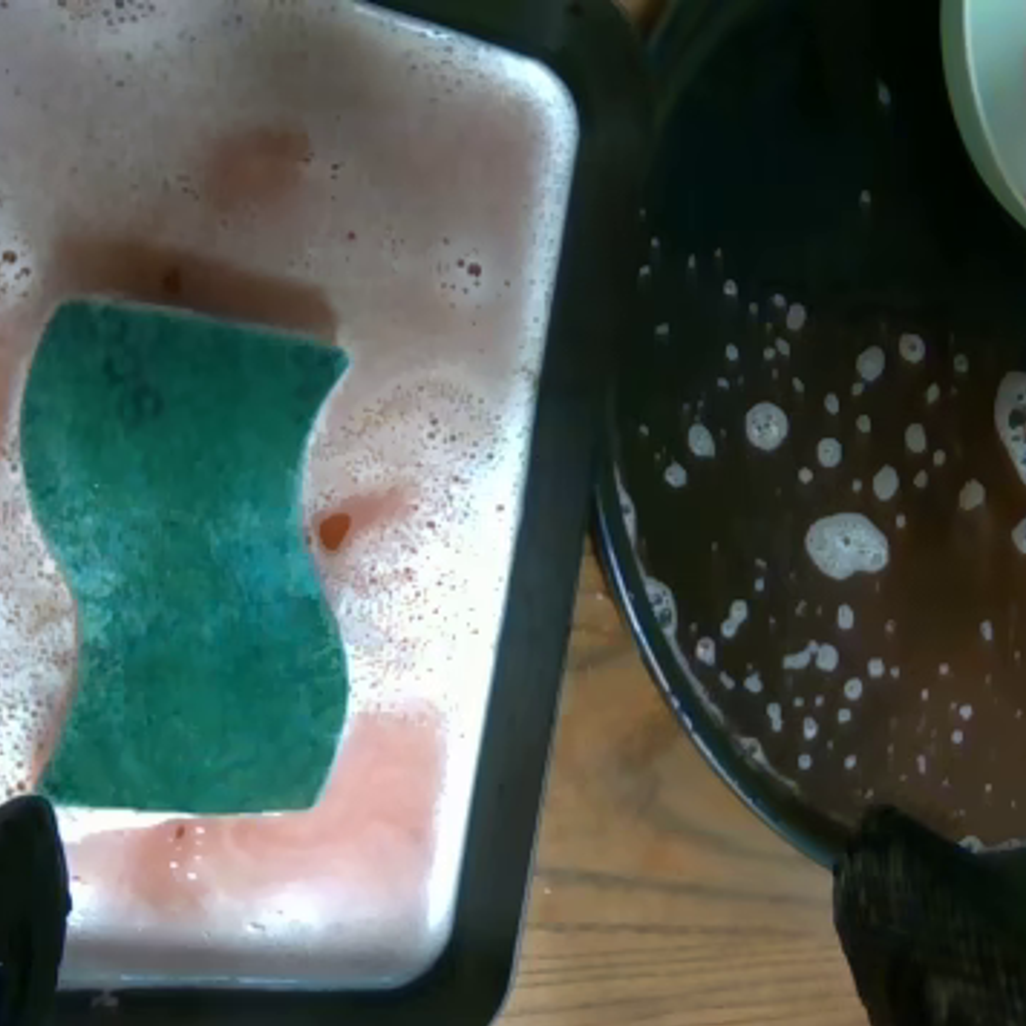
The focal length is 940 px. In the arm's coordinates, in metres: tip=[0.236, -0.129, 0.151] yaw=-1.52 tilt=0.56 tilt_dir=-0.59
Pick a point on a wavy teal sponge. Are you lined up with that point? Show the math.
Wavy teal sponge: pixel (188, 563)
Spot straight below the gripper: (251, 652)
Error right in the picture: about -0.014 m
Error up in the picture: about 0.022 m
Picture right, in the arm's axes = (cos(yaw), sin(yaw)) = (cos(-1.52), sin(-1.52)) = (0.051, -0.999)
Picture up, in the arm's axes = (-sin(yaw), cos(yaw)) = (0.999, 0.051)
Move = error right * picture right + error up * picture up = -0.014 * (0.051, -0.999) + 0.022 * (0.999, 0.051) = (0.021, 0.015) m
Goal = tip + move = (0.236, -0.129) + (0.021, 0.015) = (0.257, -0.114) m
Distance to move = sqrt(0.021^2 + 0.015^2) = 0.026 m
Lined up (within 0.02 m)? 0.026 >= 0.02, so no
